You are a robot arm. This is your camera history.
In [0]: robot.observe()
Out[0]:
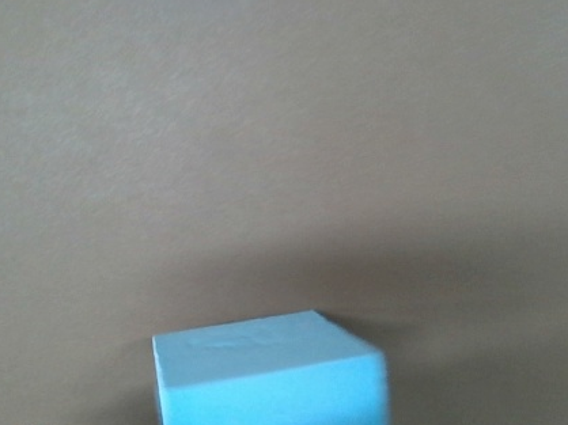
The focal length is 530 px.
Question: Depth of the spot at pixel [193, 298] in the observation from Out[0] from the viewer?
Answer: 19.8 centimetres

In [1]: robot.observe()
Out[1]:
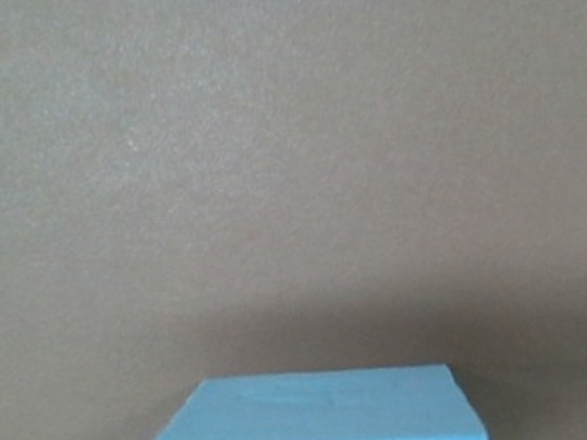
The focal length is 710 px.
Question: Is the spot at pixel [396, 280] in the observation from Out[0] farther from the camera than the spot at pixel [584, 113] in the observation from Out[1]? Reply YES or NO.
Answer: YES

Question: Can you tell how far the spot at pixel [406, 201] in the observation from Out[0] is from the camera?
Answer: 19.9 centimetres

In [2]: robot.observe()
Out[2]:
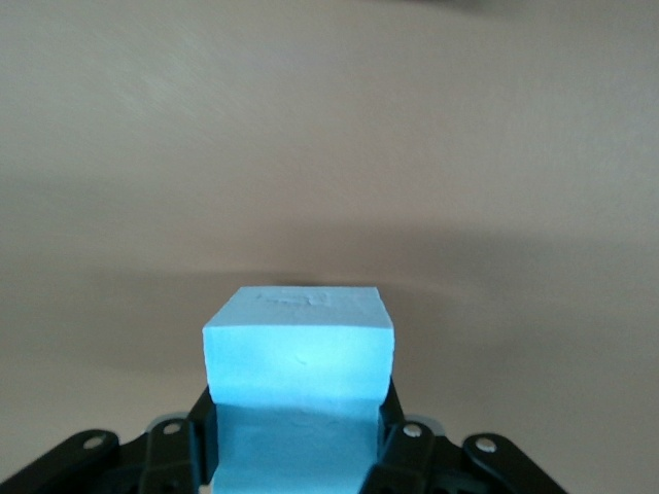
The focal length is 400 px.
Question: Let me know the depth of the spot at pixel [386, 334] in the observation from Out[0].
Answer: 20.1 centimetres

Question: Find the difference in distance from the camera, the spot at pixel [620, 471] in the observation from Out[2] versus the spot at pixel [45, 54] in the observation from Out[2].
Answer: 5.5 centimetres

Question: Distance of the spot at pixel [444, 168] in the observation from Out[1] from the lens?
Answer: 17.5 centimetres

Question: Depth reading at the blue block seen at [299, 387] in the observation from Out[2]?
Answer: 12.7 centimetres

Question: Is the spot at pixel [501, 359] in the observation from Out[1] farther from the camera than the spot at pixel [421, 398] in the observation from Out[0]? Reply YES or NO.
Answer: NO

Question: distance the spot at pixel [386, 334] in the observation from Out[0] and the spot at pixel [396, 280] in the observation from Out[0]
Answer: 2.1 centimetres

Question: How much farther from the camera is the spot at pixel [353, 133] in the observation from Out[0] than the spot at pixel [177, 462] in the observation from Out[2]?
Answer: 9.9 centimetres

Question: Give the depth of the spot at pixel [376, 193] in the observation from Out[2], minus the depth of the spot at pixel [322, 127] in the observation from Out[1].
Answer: 3.7 centimetres

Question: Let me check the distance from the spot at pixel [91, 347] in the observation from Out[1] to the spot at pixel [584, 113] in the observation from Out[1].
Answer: 13.5 centimetres

